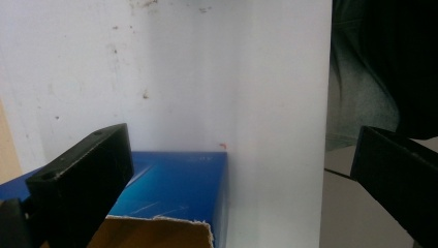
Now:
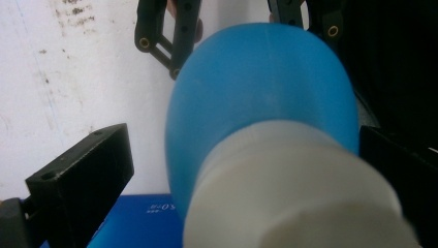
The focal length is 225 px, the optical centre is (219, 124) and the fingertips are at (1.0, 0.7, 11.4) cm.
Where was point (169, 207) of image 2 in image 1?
[206, 158]
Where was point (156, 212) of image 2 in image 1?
[195, 161]
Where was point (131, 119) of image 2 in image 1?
[179, 84]
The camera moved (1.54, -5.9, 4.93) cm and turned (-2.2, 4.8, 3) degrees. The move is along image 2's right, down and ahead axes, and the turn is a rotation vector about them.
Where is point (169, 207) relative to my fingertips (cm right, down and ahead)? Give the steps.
In image 1: (206, 158)
Lens distortion: small
Without the rotation = (206, 158) rotated by (2.2, -4.8, -3) degrees = (189, 151)
Shift in y = 151 - 207 = -56 px
Pixels from centre = 151 - 124 = 27 px
Depth = (focal length * move down - pixels from centre * move ahead) / shift = (225 * (-5.9) - 27 * 4.93) / (-56) = (-1327.5 - 133.11) / (-56) = -1460.61 / (-56) = 26.1 cm
Right of the camera = (x - centre x) * depth / focal length = (169 - 219) * 26.1 / 225 = -5.8 cm
Down from the camera = (y - centre y) * depth / focal length = (207 - 124) * 26.1 / 225 = 9.6 cm
Offset = (right, down, depth) - fingertips = (-5.8, 9.6, 26.1) - (1.0, 0.7, 11.4) = (-6.8, 8.9, 14.7) cm
If I closed now, would that point be between the fingertips? no
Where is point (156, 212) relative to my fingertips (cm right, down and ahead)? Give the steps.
In image 1: (195, 161)
Lens distortion: small
Without the rotation = (195, 161) rotated by (2.2, -4.8, -3) degrees = (178, 154)
Shift in y = 154 - 212 = -58 px
Pixels from centre = 154 - 124 = 30 px
Depth = (focal length * move down - pixels from centre * move ahead) / shift = (225 * (-5.9) - 30 * 4.93) / (-58) = (-1327.5 - 147.9) / (-58) = -1475.4 / (-58) = 25.4 cm
Right of the camera = (x - centre x) * depth / focal length = (156 - 219) * 25.4 / 225 = -7.1 cm
Down from the camera = (y - centre y) * depth / focal length = (212 - 124) * 25.4 / 225 = 9.9 cm
Offset = (right, down, depth) - fingertips = (-7.1, 9.9, 25.4) - (1.0, 0.7, 11.4) = (-8.1, 9.2, 14.0) cm
If I closed now, would that point be between the fingertips? no
